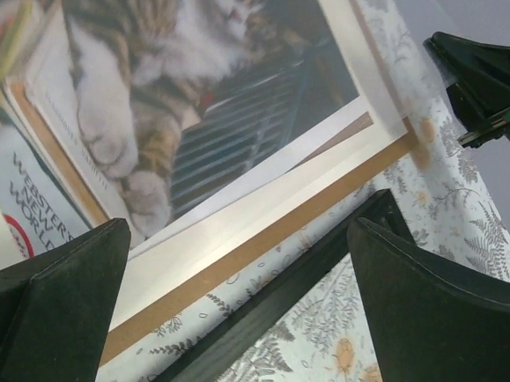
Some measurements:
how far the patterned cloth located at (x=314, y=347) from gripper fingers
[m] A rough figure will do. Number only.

0.15

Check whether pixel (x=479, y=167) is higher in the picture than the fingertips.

yes

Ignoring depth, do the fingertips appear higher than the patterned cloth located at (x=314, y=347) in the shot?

yes

